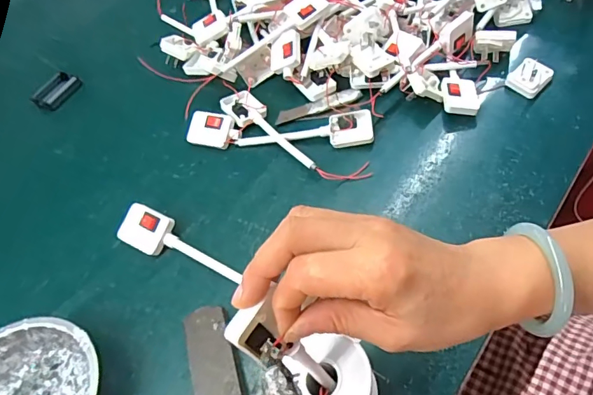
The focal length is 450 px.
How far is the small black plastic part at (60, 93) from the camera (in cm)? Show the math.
Edges: (38, 107), (73, 75)
Actual size ≈ 6.0 cm
Size in the image = sqrt((73 - 38)^2 + (107 - 75)^2) = 47 px
Depth = focal length * actual size / size in the image = 450 * 6.0 / 47 = 57.4 cm
